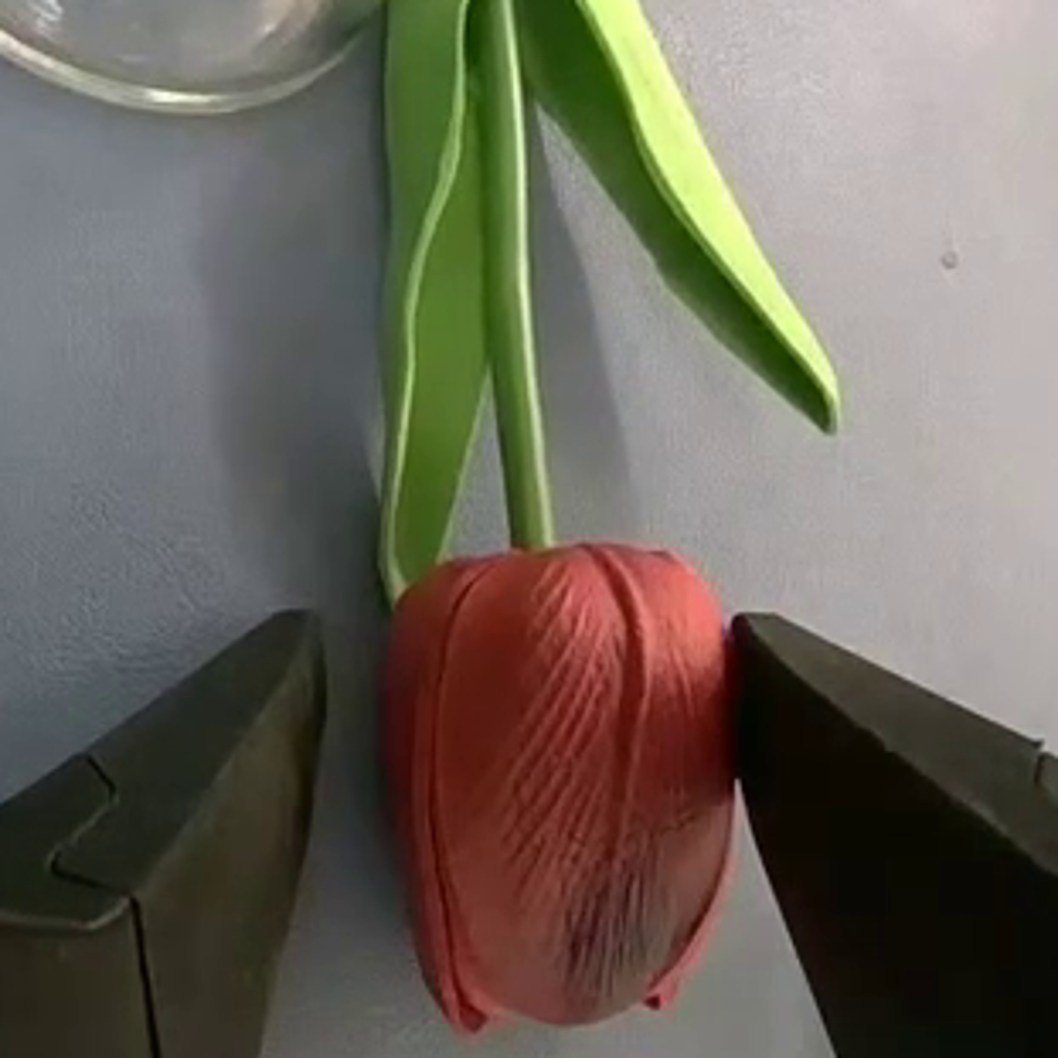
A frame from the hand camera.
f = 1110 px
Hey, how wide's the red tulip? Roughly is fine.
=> 30 mm.
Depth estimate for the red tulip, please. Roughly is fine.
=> 92 mm.
